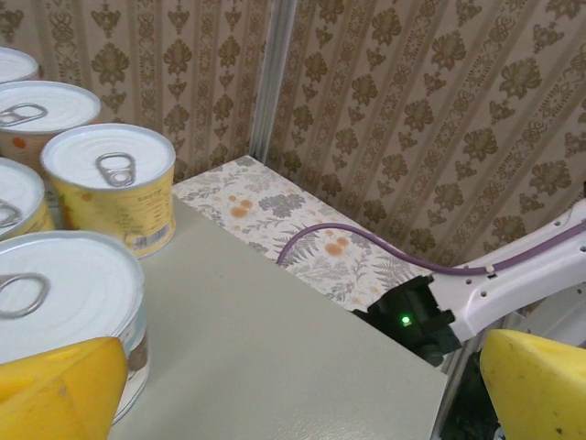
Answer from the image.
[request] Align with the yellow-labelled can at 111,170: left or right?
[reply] Left
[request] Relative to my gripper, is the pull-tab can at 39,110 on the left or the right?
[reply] Left
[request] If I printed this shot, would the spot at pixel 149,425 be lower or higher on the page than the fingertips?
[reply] Lower
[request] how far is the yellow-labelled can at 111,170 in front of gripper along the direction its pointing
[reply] 0.134 metres
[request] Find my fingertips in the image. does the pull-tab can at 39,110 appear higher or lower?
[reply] Higher
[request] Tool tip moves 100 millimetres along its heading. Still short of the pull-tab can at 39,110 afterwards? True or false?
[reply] True
